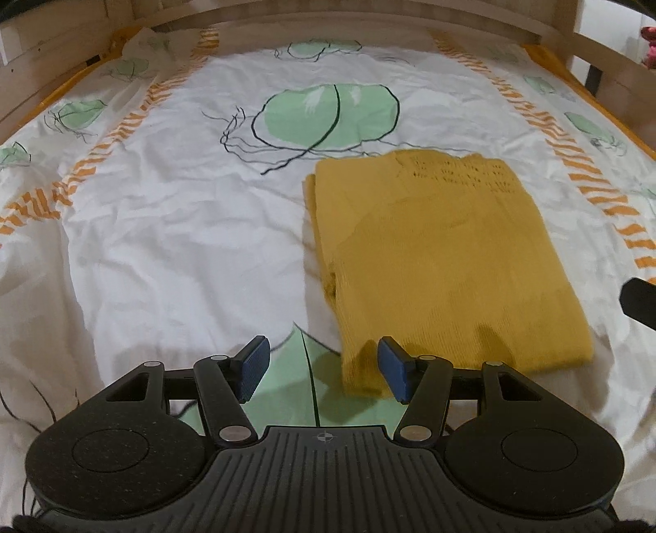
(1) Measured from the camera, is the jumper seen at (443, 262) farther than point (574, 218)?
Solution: No
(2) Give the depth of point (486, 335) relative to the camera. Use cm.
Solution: It's 16.7 cm away.
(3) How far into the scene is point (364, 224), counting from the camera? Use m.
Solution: I'd estimate 0.220 m.
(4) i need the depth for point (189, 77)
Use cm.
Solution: 59.7 cm from the camera.
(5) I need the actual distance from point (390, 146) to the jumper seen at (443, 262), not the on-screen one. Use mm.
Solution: About 213 mm.
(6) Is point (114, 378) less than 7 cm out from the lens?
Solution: No
